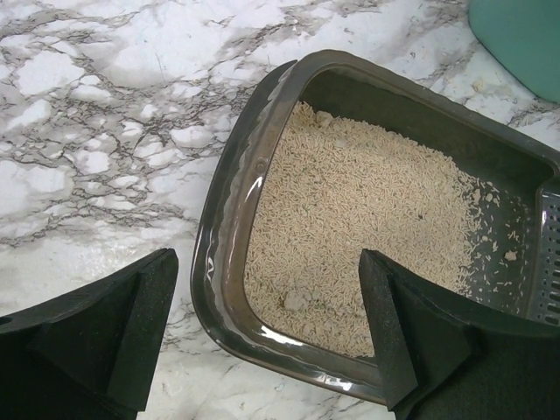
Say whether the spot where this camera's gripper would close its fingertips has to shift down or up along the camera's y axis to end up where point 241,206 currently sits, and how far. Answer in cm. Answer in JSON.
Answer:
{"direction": "up", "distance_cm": 2.3}

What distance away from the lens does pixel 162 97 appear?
33.5 cm

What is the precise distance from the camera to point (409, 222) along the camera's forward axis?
34.4cm

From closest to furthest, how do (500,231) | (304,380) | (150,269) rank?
(150,269), (304,380), (500,231)

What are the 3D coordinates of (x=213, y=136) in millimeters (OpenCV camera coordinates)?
(-68, -76, 338)

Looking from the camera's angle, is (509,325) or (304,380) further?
(304,380)

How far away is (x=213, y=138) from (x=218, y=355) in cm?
20.5

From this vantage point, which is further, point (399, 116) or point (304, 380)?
point (399, 116)

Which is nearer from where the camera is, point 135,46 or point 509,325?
point 509,325

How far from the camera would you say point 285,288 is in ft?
1.026

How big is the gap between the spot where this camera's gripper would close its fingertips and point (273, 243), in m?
0.167

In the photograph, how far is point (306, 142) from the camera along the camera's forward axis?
0.331 m

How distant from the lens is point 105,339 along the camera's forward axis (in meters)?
0.088

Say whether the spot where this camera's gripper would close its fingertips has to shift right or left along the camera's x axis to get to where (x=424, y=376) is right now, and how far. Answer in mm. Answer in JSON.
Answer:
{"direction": "right", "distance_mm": 41}

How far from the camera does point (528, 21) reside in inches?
13.61

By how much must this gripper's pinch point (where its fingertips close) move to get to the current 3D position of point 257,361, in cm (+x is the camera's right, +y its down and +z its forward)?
(-1.1, 8.2, 8.5)

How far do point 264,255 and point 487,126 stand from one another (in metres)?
0.222

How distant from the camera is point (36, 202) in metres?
0.303

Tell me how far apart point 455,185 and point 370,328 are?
29.1 centimetres

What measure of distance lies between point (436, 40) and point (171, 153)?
327 millimetres

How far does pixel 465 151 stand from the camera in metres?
0.337

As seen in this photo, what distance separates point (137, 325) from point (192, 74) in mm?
296

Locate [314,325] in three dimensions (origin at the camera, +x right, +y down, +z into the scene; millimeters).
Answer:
(30, 104, 323)

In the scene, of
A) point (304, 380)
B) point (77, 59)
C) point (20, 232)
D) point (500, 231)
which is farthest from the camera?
point (500, 231)

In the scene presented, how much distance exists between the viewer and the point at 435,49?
0.395m

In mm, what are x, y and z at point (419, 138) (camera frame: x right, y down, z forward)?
(140, -77, 349)

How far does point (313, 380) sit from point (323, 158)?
0.199 m
